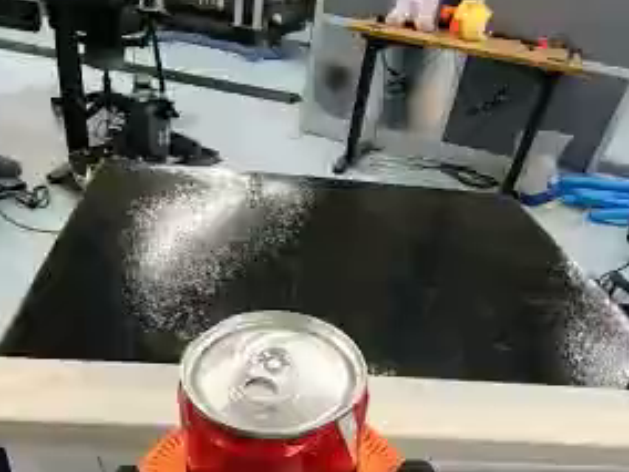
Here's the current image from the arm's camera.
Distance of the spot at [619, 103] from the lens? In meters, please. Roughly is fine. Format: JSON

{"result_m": 3.11}

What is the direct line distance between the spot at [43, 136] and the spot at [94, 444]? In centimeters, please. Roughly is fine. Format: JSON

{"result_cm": 306}

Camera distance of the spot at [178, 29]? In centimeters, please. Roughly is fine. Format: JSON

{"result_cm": 590}

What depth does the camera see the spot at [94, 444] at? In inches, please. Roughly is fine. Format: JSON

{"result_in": 10}

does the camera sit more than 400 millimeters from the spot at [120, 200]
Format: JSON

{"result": true}

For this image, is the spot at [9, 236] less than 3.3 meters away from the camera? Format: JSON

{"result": true}

